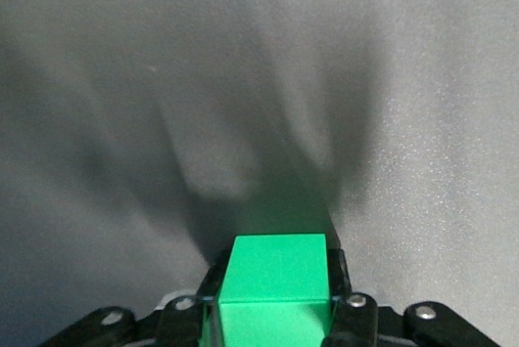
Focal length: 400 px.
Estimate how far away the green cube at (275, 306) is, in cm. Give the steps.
Actual span ≈ 3.3 cm
Opposite edges: (220, 308), (329, 305)
Span in the image = √((329 − 220)² + (308 − 305)²) = 109 px
Depth = focal length × actual span / span in the image = 400 × 3.3 / 109 = 12.1 cm
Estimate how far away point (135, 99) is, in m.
0.132
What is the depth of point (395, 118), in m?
0.135
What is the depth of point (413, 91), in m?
0.131
